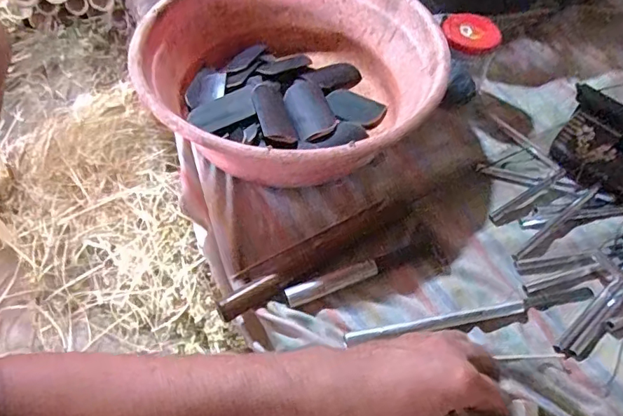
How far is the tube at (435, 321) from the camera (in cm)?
46.2
